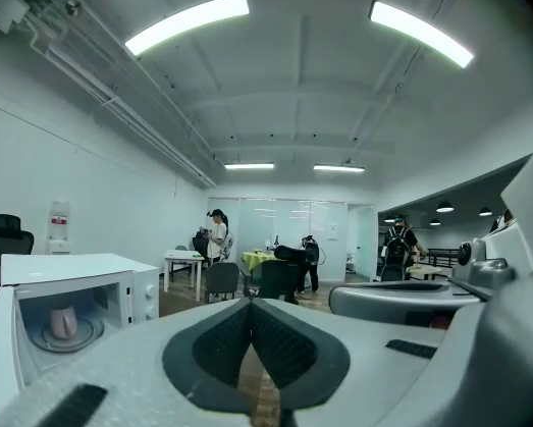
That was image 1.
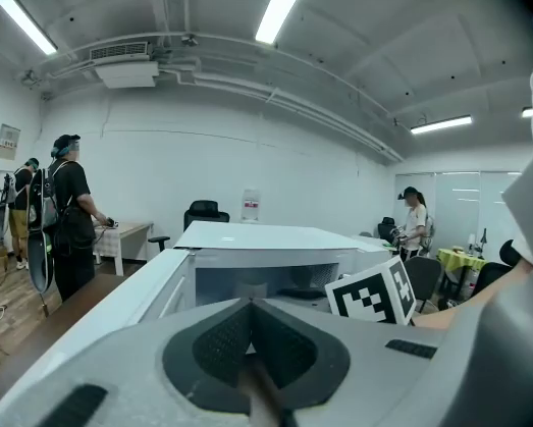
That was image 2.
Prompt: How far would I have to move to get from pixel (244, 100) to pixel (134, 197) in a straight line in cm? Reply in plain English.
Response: Just about 239 cm.

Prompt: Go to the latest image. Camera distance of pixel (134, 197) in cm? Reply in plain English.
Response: It's about 182 cm away.

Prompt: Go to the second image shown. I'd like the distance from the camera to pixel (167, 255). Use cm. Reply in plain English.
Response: 16 cm, roughly.

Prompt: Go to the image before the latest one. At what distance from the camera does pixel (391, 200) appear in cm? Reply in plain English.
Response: 377 cm or so.

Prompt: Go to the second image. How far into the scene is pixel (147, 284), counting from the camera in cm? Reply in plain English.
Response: Pixel (147, 284) sits about 9 cm away.

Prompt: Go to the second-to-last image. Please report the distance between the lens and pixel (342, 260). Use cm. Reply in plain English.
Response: Roughly 417 cm from the viewpoint.

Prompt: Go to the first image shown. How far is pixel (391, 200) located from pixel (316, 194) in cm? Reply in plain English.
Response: About 213 cm.

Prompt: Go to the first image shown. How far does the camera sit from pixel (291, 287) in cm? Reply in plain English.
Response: The camera is 144 cm from pixel (291, 287).

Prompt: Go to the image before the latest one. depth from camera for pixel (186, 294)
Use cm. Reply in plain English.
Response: Roughly 231 cm from the viewpoint.

